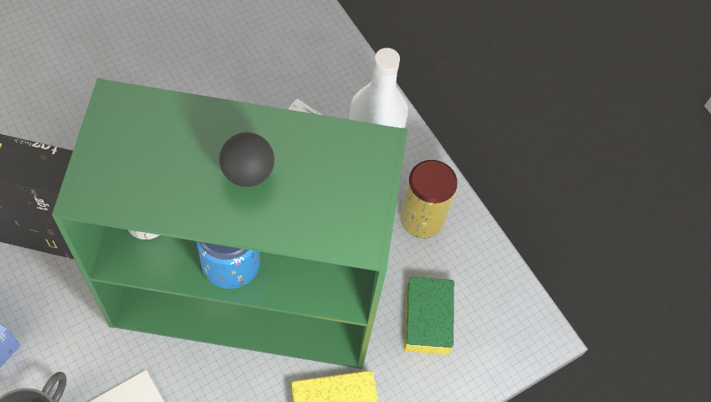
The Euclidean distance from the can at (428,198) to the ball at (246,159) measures 1.2 ft.
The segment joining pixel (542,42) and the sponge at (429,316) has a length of 4.9 ft.
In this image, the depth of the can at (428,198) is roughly 4.2 ft.
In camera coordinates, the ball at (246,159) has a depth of 3.1 ft.
